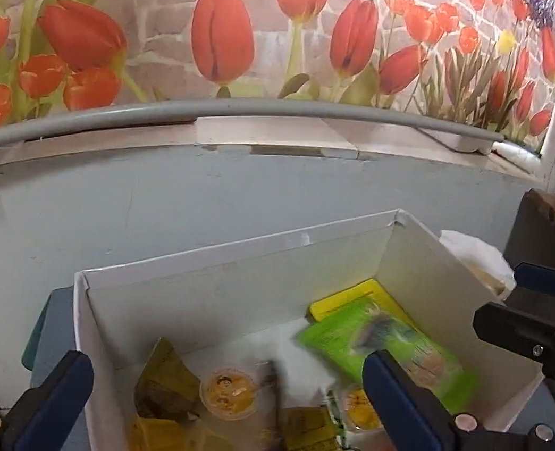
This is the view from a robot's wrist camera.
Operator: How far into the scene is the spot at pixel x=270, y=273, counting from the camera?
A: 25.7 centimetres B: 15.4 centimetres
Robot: A
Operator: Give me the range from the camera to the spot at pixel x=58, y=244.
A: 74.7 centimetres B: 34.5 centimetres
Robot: B
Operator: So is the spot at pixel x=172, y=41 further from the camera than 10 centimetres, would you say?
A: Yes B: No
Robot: A
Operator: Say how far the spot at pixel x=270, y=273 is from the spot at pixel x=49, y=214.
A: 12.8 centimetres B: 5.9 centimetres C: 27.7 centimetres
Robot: C
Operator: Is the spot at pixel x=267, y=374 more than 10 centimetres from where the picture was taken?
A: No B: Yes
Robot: B
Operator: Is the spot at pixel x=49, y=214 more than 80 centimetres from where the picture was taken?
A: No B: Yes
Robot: A
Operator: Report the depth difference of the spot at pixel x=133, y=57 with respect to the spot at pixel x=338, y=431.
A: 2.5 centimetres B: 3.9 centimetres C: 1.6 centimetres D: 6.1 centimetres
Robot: B
